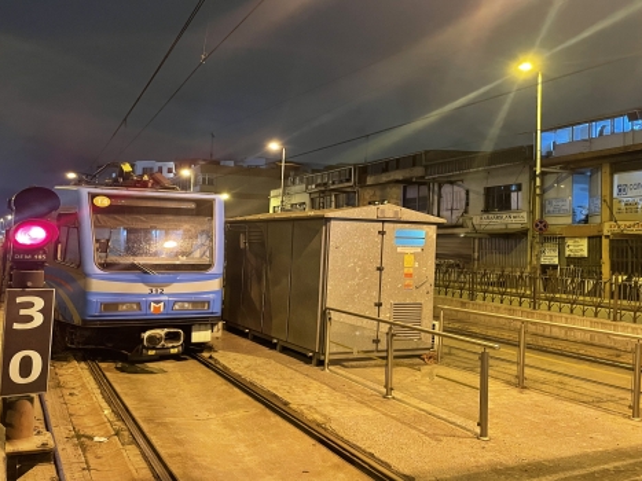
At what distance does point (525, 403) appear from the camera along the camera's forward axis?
326 inches

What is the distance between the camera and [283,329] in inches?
451

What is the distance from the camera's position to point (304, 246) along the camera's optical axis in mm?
10958

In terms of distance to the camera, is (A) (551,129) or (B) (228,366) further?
(A) (551,129)

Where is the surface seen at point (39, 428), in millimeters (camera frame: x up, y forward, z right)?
(-1795, 6043, -2697)

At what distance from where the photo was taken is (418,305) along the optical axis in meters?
11.2

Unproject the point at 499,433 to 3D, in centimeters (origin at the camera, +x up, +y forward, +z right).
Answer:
(-206, 682, 191)

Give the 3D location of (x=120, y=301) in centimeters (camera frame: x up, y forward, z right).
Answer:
(-94, 974, -309)

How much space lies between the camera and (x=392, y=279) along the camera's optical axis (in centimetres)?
1094

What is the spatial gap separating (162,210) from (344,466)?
601 cm

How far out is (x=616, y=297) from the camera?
1566cm

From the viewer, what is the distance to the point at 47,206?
4.94 metres

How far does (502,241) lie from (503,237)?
0.25 m

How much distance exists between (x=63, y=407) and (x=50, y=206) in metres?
3.61

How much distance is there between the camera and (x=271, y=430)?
6.86 metres

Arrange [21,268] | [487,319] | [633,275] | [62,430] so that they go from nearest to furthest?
1. [21,268]
2. [62,430]
3. [487,319]
4. [633,275]

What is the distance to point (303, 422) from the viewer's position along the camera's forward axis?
22.9 feet

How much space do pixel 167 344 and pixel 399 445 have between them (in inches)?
199

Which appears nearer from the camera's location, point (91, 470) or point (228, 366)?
point (91, 470)

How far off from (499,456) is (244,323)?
786 cm

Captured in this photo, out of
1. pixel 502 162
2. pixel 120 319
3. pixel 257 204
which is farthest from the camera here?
pixel 257 204

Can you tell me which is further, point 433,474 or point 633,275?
point 633,275

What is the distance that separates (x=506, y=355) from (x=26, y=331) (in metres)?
9.02
